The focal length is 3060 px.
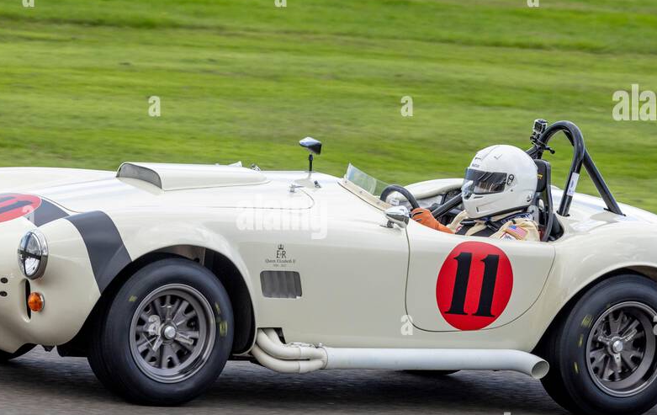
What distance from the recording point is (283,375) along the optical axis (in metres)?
16.0

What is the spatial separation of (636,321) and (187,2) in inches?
1313

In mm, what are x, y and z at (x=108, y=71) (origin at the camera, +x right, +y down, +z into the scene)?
(-2770, -1702, 38494)

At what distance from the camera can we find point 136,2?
154 feet

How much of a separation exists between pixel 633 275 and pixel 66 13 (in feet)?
101

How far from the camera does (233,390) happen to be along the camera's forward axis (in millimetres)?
14881

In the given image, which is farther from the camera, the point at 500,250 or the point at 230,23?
the point at 230,23

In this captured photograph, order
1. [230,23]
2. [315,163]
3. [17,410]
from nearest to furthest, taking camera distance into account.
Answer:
[17,410]
[315,163]
[230,23]

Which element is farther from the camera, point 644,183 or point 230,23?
point 230,23

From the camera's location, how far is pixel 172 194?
46.5 feet

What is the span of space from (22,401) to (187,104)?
21992 millimetres

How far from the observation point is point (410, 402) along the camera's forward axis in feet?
49.8

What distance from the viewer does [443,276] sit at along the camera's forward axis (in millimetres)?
14311

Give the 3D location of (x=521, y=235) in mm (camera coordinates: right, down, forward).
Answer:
(935, 135, 14891)

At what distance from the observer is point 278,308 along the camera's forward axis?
13.9 m

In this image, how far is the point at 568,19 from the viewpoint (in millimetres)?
52470

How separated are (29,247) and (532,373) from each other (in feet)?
9.22

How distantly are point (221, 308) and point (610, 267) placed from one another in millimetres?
2220

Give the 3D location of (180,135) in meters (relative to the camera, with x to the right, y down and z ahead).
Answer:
(-1.58, -0.76, 32.75)

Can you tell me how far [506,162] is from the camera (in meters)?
15.2

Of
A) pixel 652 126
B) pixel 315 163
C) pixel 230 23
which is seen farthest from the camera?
pixel 230 23

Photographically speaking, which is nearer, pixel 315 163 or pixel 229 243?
pixel 229 243

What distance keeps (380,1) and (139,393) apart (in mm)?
38099
